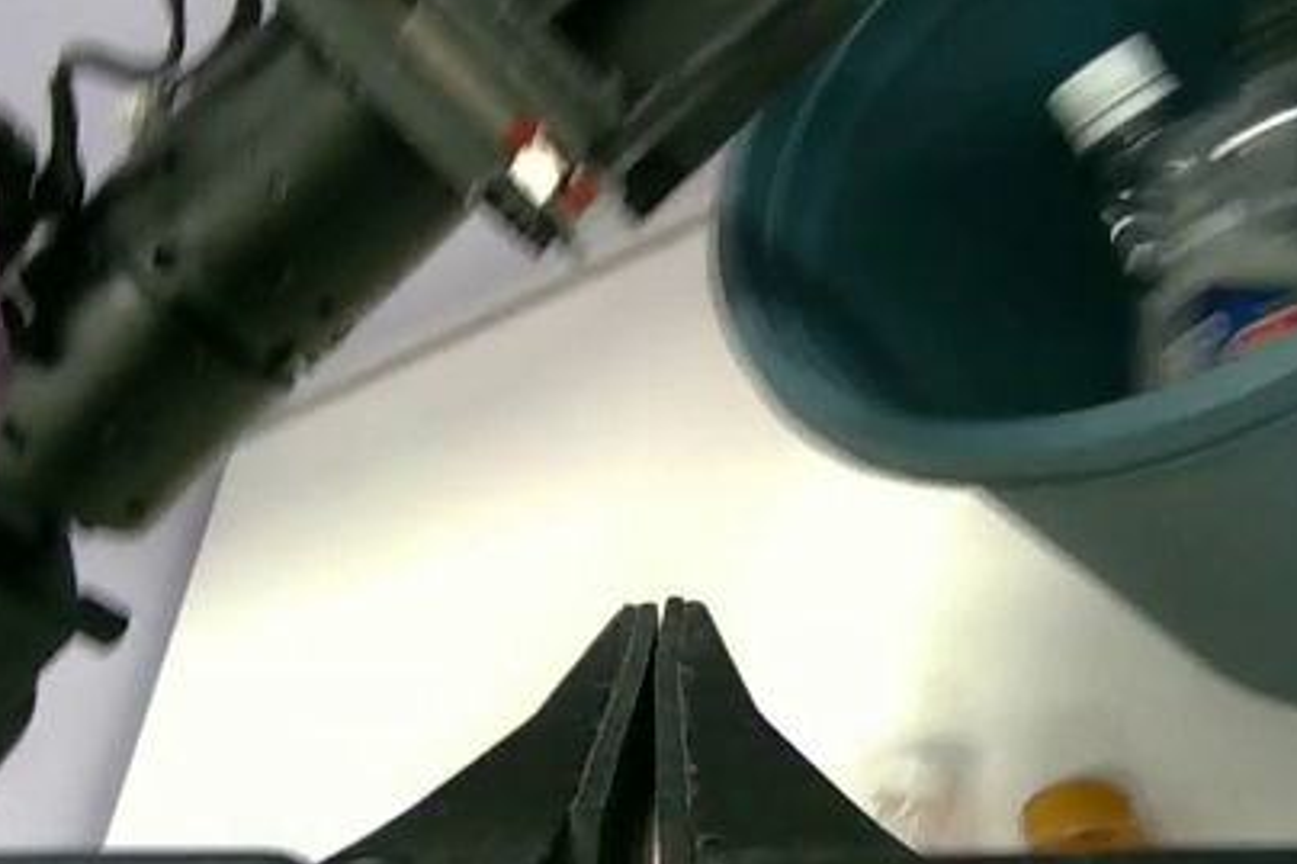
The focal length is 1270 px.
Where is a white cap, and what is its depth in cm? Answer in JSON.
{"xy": [1118, 85], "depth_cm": 38.5}
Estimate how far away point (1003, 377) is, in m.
0.41
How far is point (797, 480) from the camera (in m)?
0.64
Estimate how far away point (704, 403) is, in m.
0.72
